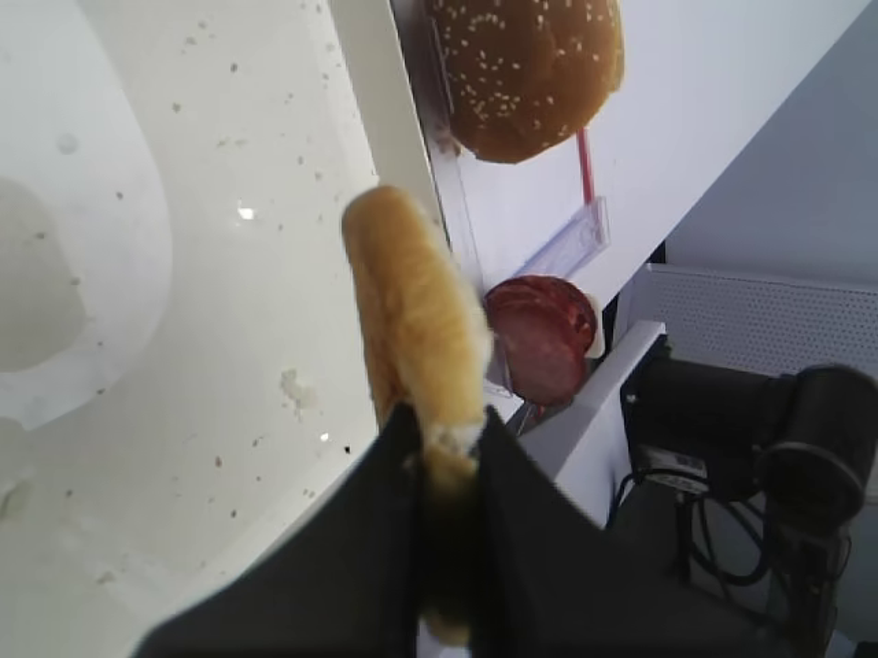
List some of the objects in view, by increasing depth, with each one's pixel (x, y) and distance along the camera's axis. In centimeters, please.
- sesame burger bun: [523, 77]; 26.0 cm
- red salami slice: [545, 326]; 32.1 cm

